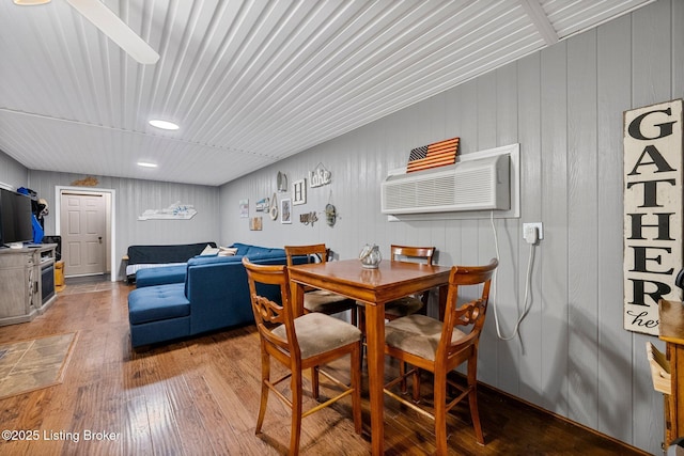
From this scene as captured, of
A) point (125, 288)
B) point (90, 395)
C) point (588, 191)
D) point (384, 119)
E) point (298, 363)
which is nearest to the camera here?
point (298, 363)

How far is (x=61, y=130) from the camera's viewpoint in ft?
10.3

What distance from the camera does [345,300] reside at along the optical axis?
2301 millimetres

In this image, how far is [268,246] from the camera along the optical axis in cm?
497

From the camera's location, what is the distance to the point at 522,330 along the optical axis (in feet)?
6.03

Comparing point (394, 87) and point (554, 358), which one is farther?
point (394, 87)

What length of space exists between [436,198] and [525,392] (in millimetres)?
1433

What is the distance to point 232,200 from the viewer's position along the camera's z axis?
6.44 m

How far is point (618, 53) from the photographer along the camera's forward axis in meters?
1.47

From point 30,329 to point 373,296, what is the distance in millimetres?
4067

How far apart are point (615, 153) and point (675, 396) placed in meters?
1.21

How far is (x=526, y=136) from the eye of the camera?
71.6 inches

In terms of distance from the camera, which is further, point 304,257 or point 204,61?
point 304,257

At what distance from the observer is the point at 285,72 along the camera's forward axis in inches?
77.8

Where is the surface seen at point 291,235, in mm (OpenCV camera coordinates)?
(-792, 117, 4328)

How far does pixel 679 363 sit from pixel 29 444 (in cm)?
285

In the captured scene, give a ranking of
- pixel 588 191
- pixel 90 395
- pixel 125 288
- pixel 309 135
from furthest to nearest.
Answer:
1. pixel 125 288
2. pixel 309 135
3. pixel 90 395
4. pixel 588 191

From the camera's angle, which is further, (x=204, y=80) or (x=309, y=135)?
(x=309, y=135)

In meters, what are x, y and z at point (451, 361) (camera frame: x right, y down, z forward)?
(0.54, 0.66, 1.37)

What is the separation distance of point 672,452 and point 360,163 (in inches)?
109

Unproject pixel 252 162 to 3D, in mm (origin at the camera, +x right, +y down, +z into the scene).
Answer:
(-1515, -1107, 4711)

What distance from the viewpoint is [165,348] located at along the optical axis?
2.69 meters

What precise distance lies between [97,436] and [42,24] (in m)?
2.26
